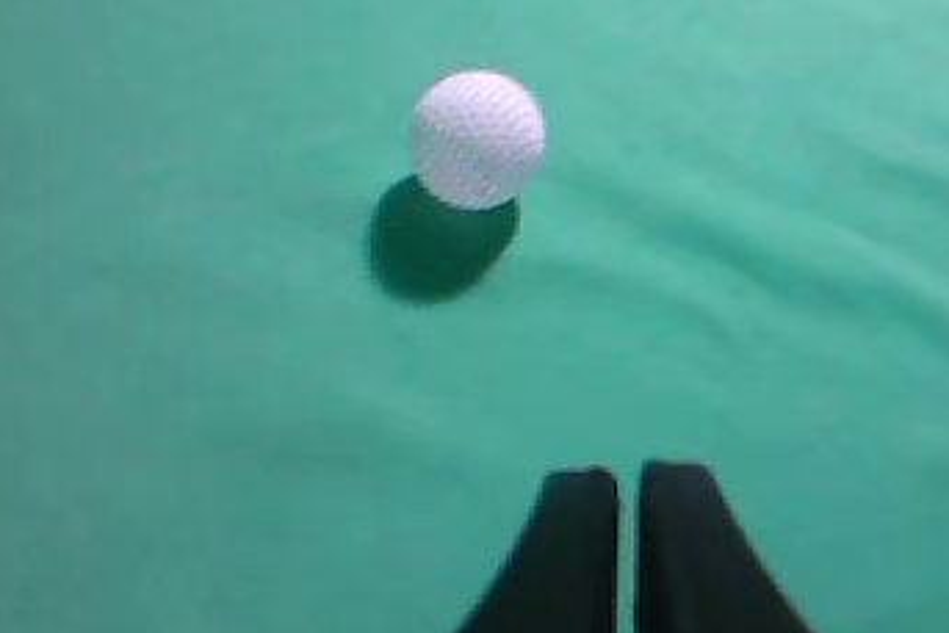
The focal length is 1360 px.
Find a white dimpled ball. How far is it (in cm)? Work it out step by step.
Location: (480, 120)
Edges: (478, 73), (478, 208)
Size in the image = 208 − 73 = 135 px
True size ≈ 3.8 cm
Depth = focal length × true size / size in the image = 1360 × 3.8 / 135 = 38.3 cm
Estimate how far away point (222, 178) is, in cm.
40.0
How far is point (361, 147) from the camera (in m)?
0.41
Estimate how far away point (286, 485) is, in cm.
34.0
